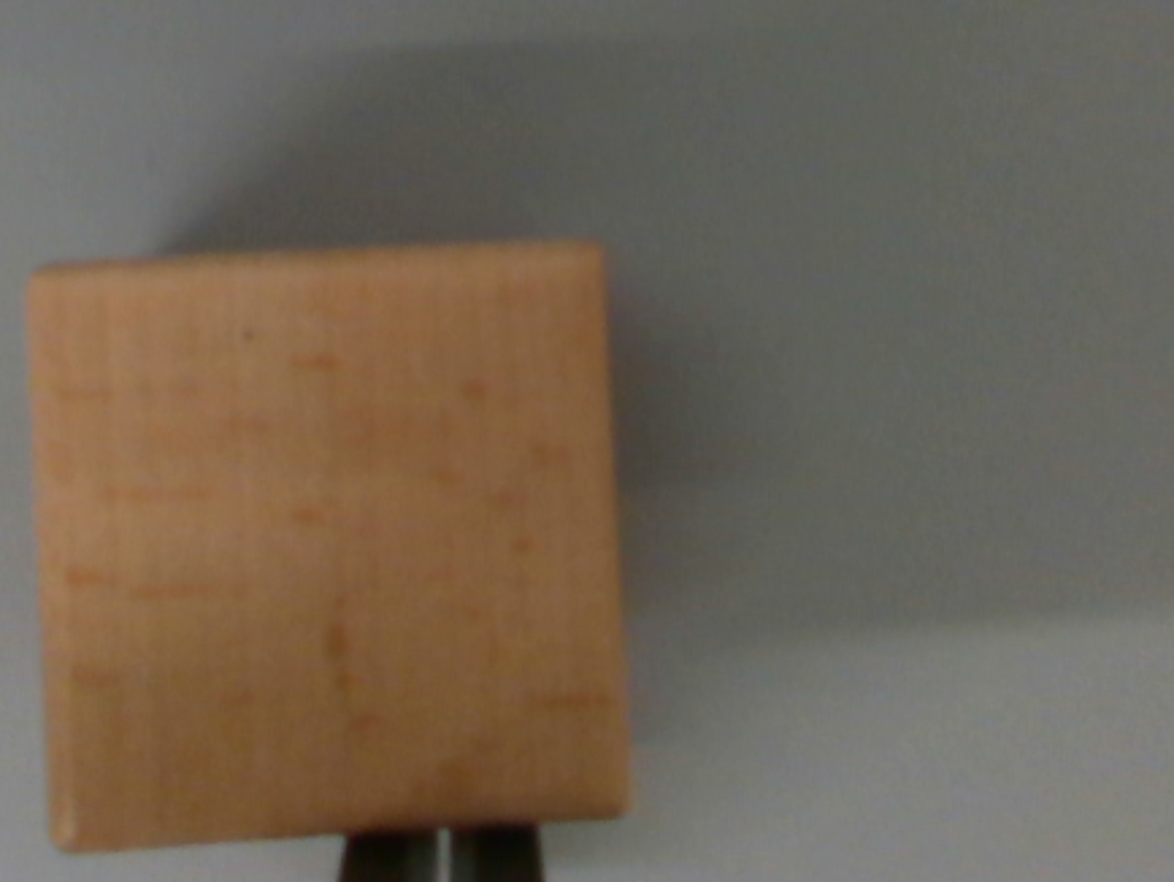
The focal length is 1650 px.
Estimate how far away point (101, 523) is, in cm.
11.5
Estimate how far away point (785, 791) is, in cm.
16.6
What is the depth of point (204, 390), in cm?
11.5
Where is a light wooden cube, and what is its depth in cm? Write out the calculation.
Pixel: (325, 520)
Edges: (312, 256), (342, 829)
Size in the image = √((342 − 312)² + (829 − 256)²) = 574 px
Actual size ≈ 4.0 cm
Distance = focal length × actual size / size in the image = 1650 × 4.0 / 574 = 11.5 cm
